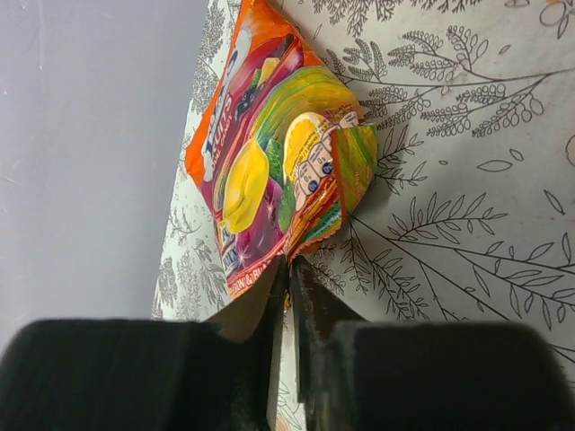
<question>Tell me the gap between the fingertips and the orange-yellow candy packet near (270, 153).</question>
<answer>about 1.8 in</answer>
